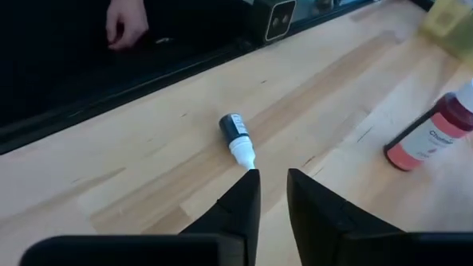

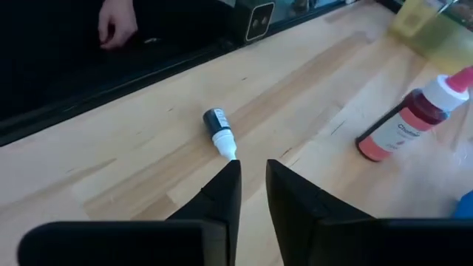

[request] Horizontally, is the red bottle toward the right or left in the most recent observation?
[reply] Right
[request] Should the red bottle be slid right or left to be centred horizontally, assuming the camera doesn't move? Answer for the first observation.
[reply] Left
